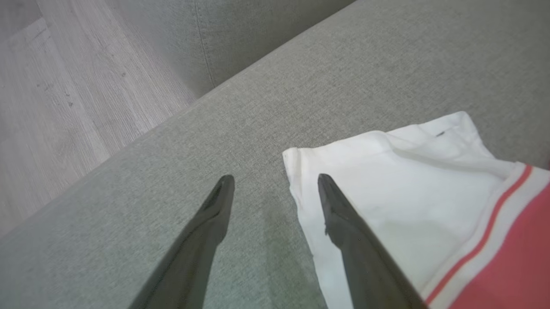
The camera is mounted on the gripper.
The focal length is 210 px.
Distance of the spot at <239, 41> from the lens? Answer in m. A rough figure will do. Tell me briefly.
About 0.26 m from the camera.
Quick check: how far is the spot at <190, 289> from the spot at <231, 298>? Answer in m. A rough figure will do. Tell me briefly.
Close to 0.08 m.
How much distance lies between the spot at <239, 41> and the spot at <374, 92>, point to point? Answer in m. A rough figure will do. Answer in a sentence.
My estimate is 0.19 m.
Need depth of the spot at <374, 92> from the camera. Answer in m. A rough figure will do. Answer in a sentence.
Its depth is about 0.15 m.
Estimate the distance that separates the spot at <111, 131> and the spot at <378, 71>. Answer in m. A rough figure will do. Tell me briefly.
~0.61 m
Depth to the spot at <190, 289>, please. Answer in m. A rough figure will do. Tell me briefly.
Somewhere near 0.06 m.
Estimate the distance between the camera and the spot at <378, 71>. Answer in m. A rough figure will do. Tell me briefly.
Looks like 0.15 m.
